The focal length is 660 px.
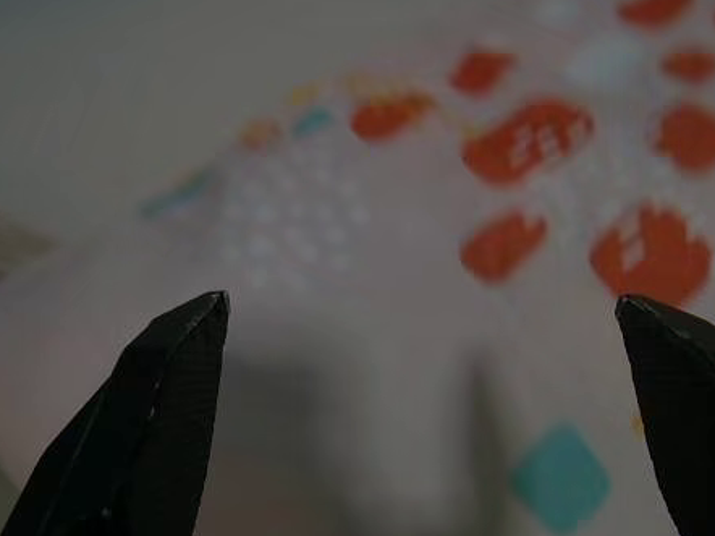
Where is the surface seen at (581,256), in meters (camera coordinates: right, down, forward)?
(0.073, -0.004, 0.210)

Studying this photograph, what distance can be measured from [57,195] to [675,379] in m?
0.38

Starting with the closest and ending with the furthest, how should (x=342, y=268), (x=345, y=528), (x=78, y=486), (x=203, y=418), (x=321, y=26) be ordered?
(x=78, y=486) < (x=203, y=418) < (x=345, y=528) < (x=342, y=268) < (x=321, y=26)

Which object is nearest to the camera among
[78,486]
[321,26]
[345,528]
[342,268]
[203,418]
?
[78,486]

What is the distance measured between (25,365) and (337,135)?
14.2cm

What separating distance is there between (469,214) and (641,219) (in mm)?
57

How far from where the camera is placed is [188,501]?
90 mm

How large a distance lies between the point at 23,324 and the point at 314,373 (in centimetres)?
11.1

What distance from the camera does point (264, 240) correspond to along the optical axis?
236 millimetres

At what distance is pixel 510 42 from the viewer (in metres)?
0.27

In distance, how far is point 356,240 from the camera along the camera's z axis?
0.23m

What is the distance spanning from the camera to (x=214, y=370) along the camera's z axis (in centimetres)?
10.8

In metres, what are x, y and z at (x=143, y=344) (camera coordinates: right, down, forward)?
(-0.030, 0.010, 0.090)

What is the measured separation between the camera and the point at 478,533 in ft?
0.64

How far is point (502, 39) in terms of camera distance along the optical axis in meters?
0.27

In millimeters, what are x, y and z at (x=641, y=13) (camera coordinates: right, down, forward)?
(117, -105, 258)

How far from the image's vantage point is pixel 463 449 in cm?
20.0

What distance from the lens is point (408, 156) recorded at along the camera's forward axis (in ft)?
0.79

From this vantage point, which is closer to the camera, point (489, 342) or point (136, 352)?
point (136, 352)

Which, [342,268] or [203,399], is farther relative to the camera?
[342,268]

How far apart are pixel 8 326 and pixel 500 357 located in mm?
176

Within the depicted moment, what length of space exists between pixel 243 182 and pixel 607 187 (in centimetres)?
13.6
